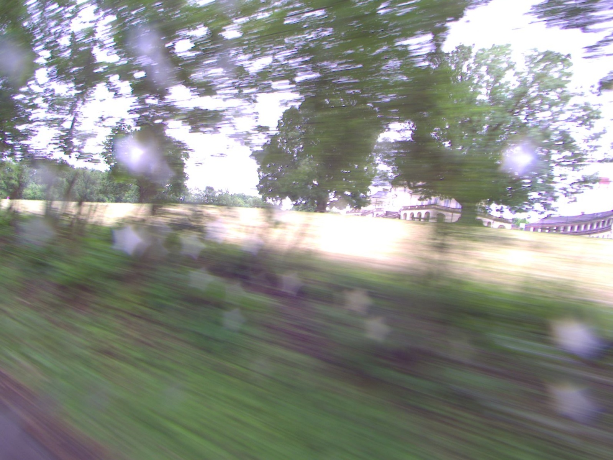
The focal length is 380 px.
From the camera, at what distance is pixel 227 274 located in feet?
24.3

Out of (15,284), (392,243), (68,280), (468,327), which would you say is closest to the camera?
(468,327)

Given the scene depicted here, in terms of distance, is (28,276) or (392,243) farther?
(392,243)

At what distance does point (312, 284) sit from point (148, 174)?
314cm

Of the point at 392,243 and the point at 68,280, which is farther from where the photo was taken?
the point at 392,243

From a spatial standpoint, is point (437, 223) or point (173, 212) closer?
point (437, 223)

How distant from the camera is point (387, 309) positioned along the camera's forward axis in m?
4.81

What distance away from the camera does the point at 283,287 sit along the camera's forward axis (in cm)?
688

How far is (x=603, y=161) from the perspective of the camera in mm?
4596

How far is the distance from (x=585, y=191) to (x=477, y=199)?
61.6 inches

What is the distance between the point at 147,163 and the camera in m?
5.54

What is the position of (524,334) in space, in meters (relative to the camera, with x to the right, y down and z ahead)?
(2.80, 1.30, 4.86)

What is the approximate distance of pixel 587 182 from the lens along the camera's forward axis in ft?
14.1

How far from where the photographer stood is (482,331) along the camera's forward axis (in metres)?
4.63

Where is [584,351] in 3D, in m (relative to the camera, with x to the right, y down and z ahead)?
(3.36, 1.42, 4.58)

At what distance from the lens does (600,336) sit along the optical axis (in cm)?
502

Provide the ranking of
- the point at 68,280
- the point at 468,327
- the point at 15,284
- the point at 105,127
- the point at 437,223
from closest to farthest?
the point at 437,223 → the point at 468,327 → the point at 68,280 → the point at 15,284 → the point at 105,127

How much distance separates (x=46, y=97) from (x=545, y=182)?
5080 centimetres

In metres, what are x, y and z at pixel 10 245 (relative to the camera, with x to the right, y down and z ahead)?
(-7.09, 0.36, 8.96)

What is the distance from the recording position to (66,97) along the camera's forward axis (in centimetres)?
607

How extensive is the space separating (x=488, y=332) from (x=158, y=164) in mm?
5340

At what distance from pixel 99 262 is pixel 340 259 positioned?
590cm

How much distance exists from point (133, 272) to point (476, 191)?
225 inches
